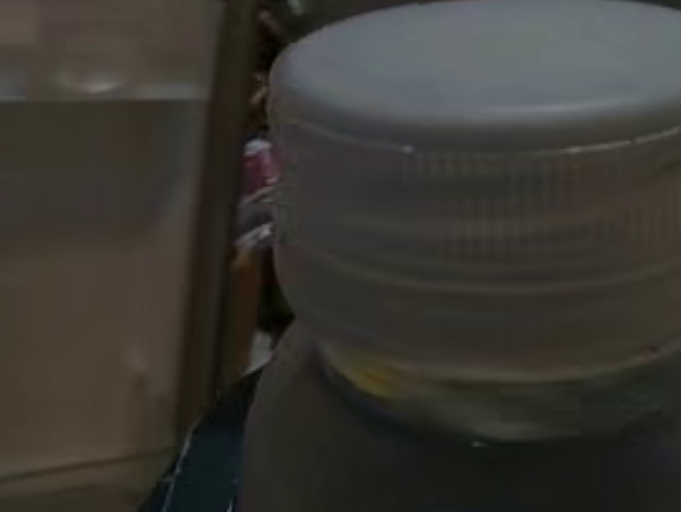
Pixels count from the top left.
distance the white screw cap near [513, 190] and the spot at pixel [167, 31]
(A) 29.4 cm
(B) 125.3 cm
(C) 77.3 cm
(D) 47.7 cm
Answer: D
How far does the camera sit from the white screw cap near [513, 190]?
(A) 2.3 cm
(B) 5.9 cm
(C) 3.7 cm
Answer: B
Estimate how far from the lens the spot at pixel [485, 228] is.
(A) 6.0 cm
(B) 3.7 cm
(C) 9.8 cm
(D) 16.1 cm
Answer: A
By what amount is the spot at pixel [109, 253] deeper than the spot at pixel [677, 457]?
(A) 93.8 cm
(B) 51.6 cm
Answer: B
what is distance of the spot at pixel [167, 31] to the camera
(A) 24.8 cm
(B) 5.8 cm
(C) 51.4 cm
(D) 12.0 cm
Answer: C
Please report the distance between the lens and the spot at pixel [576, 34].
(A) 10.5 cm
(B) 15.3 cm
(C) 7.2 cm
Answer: C
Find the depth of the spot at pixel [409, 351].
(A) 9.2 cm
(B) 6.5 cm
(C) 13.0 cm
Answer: B
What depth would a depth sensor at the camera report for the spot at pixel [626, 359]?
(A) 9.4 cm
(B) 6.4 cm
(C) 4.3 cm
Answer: B
